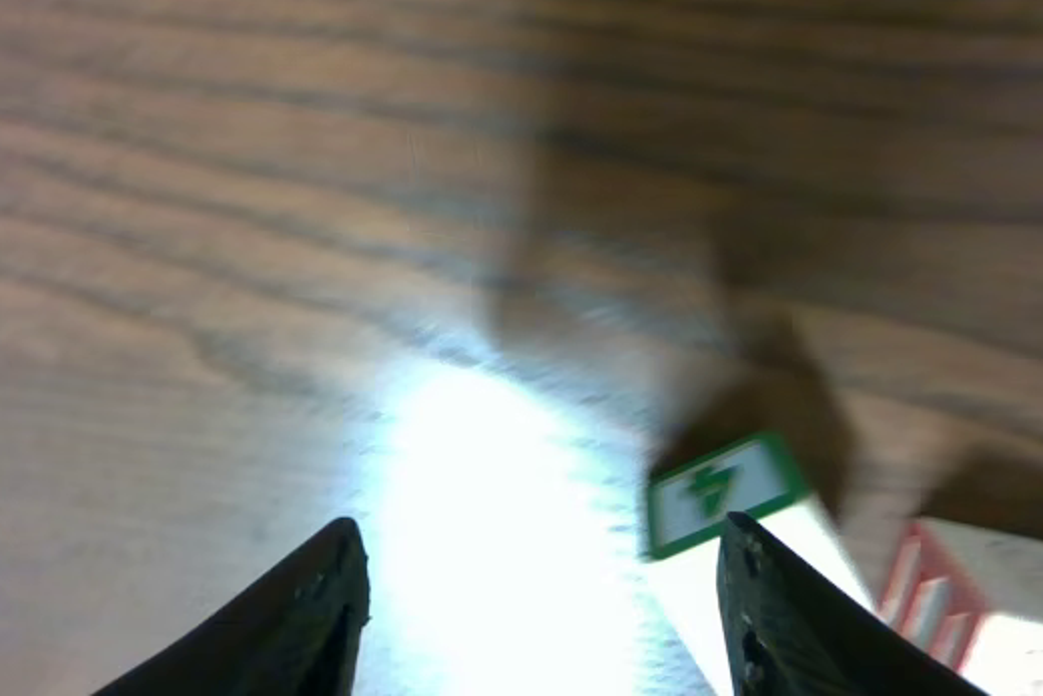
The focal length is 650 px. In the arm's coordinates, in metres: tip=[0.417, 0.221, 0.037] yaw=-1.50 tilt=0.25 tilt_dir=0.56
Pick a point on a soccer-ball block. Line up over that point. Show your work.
Soccer-ball block: pixel (997, 598)
Going straight down, the gripper lands at: (555, 452)
Offset right in the picture: about 0.076 m
Offset up in the picture: about -0.011 m
Picture right, in the arm's axes = (cos(yaw), sin(yaw)) = (cos(-1.50), sin(-1.50)) = (0.071, -0.997)
Picture up, in the arm's axes = (-sin(yaw), cos(yaw)) = (0.997, 0.071)
Move = offset right * picture right + offset up * picture up = 0.076 * (0.071, -0.997) + (-0.011) * (0.997, 0.071) = (-0.006, -0.077) m
Goal = tip + move = (0.417, 0.221) + (-0.006, -0.077) = (0.411, 0.144) m
Distance to move = sqrt((-0.006)^2 + (-0.077)^2) = 0.077 m
Already lined up (within 0.02 m)? 0.077 >= 0.02, so no
